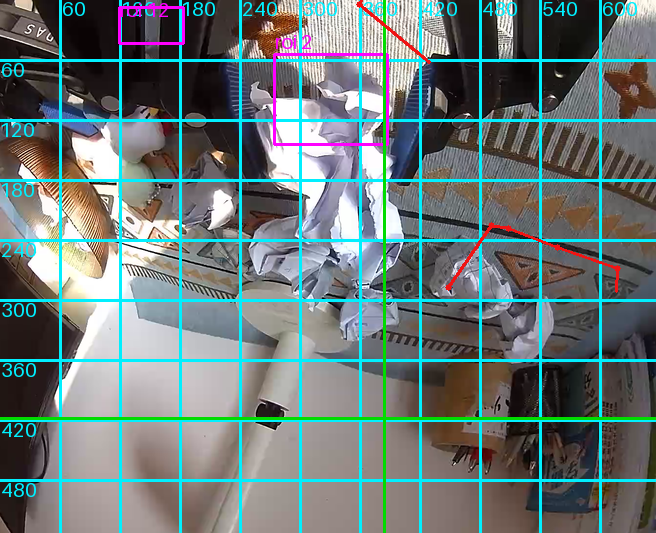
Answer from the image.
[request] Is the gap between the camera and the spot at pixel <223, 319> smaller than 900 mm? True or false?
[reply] true
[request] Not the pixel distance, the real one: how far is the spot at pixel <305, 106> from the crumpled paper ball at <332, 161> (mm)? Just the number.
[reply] 23
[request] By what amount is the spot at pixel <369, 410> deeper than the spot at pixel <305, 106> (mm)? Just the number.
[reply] 300
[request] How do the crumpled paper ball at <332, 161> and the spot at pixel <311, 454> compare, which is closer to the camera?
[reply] crumpled paper ball at <332, 161>
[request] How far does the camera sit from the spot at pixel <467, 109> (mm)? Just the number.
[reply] 66
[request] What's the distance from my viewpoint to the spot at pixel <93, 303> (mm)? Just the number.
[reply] 530
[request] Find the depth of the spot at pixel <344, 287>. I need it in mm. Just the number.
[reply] 297
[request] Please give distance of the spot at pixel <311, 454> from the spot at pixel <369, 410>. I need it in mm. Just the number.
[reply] 106
